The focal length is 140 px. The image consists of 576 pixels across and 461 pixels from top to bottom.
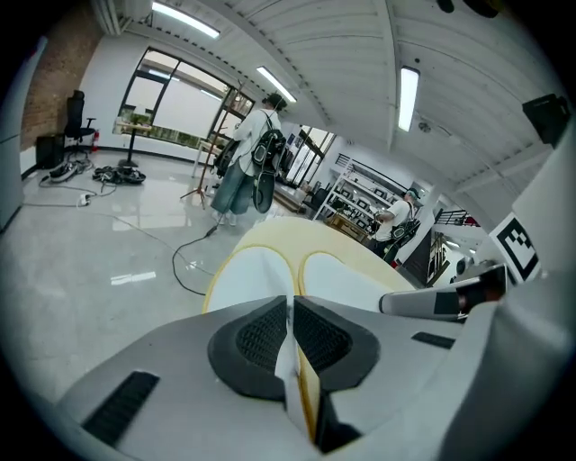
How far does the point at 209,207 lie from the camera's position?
71.68 inches

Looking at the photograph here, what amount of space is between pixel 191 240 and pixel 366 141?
4416mm

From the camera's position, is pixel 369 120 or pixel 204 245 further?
pixel 369 120

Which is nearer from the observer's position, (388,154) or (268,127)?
(268,127)

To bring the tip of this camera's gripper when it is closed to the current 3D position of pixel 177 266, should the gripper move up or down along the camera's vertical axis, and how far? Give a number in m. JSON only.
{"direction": "down", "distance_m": 0.239}

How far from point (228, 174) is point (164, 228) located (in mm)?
866

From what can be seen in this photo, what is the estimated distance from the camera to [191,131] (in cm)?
288.3

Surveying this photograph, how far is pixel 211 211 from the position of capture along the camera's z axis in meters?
1.774

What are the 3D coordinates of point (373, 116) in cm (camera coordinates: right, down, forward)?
(181.2, -240.9, 211.7)

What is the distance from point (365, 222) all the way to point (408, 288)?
2722 mm

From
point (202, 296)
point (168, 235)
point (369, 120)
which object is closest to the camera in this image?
point (202, 296)

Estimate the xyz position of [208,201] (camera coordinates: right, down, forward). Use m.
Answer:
(-1.279, -0.446, 1.952)

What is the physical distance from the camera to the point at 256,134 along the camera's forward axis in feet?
3.898

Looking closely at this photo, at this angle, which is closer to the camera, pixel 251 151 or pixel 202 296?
pixel 202 296

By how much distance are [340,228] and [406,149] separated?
2.636m

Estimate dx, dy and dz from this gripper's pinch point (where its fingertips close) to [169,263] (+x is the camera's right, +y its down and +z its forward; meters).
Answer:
(-0.928, 0.211, 0.725)

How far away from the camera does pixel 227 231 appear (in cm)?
158.2

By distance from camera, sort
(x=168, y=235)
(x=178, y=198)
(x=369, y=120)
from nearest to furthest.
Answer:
(x=168, y=235), (x=178, y=198), (x=369, y=120)

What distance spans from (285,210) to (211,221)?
7.329 feet

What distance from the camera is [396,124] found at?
1.869 m

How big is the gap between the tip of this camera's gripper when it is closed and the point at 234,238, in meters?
1.577

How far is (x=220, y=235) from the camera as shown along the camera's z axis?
146.0 centimetres

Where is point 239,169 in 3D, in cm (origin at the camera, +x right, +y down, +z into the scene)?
(-52.1, -63.3, 132.9)

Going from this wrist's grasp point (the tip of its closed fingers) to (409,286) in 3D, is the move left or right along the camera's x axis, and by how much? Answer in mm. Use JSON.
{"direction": "right", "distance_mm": 680}

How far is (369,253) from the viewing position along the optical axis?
2.382 feet

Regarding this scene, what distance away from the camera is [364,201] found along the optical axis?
9.539 feet

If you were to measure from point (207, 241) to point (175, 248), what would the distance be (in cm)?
32.6
